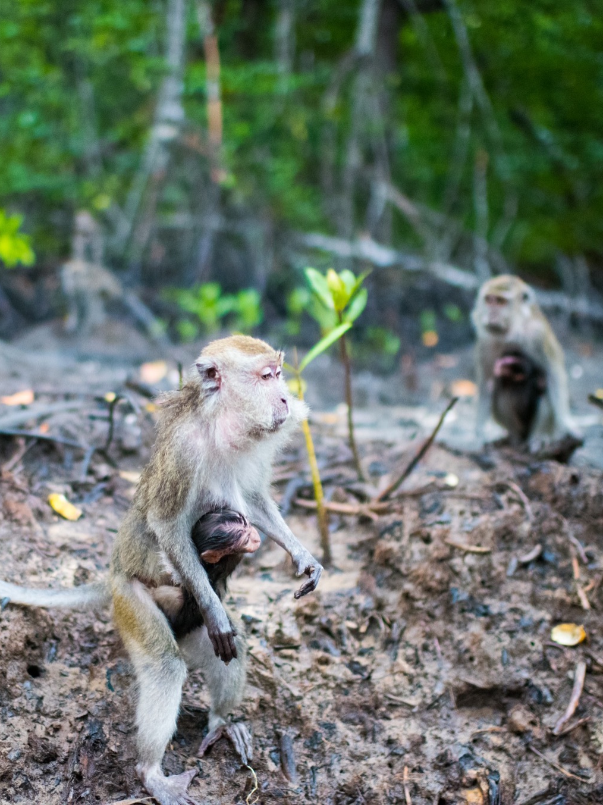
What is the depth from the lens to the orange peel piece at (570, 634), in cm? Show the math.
Edge pixels: (550, 634), (586, 634)
True size parallel to the image plane ≈ 19.3 cm
Size in pixels = 586 - 550 = 36 px
Focal length ≈ 790 px
Distance = focal length · true size / size in pixels = 790 · 19.3 / 36 = 423.5 cm
